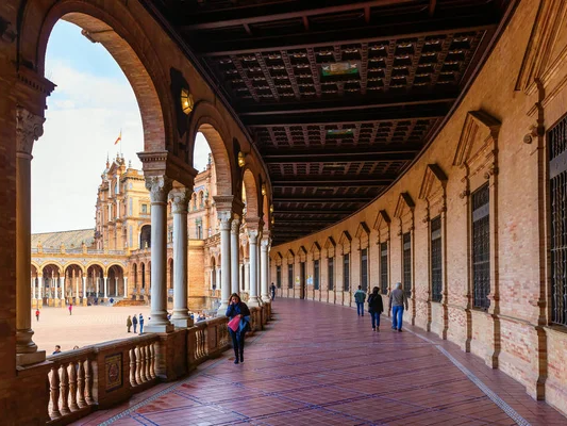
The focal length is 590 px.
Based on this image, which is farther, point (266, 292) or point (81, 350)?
point (266, 292)

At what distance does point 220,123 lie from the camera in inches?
527

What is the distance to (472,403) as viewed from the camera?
25.4 ft

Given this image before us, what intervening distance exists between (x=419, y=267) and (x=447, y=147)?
198 inches

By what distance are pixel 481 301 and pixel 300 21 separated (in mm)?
6531

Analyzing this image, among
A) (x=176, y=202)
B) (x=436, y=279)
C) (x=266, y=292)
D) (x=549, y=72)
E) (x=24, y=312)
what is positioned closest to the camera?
(x=24, y=312)

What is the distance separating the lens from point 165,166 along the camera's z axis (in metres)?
9.63

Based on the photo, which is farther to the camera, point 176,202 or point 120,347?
point 176,202

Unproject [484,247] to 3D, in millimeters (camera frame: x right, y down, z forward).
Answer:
(3975, 684, 11687)

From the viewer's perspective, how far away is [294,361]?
447 inches

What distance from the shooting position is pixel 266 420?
270 inches

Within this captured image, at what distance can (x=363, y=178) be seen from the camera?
931 inches

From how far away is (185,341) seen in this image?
33.9 ft

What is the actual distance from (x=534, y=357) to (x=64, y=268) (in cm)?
7681

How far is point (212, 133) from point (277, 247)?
143ft

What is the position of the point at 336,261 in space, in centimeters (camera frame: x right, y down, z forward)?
(336, 307, 3721)

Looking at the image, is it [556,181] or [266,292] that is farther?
[266,292]

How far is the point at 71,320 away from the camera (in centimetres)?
5236

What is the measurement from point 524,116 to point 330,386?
4945mm

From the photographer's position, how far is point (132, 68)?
8825mm

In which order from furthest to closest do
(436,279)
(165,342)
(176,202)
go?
(436,279), (176,202), (165,342)

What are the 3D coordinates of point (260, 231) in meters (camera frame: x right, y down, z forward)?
(-0.83, 0.66, 20.64)

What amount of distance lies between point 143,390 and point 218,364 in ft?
9.13
